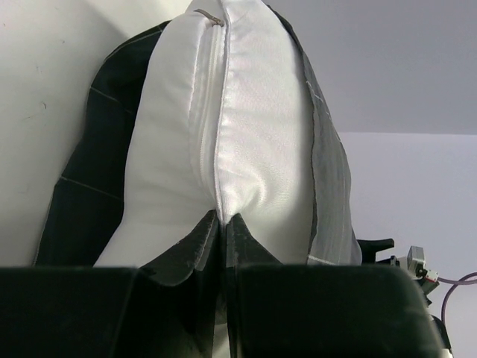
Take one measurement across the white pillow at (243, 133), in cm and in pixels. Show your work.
Actual size ≈ 11.2 cm
Endpoints: (133, 133), (312, 133)
Size in the image = 312 − 133 = 179 px
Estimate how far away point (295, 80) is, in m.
0.19
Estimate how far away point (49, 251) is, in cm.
22.1
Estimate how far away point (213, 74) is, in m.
0.16
